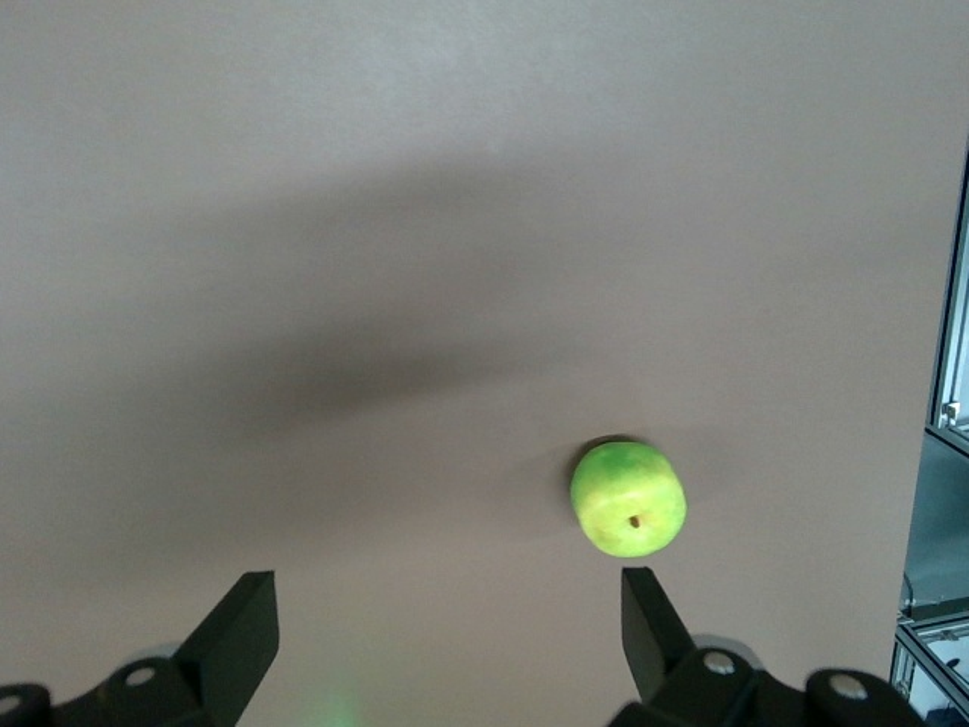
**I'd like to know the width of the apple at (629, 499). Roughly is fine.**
Roughly 8 centimeters.

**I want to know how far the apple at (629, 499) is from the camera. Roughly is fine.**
About 41 centimeters from the camera.

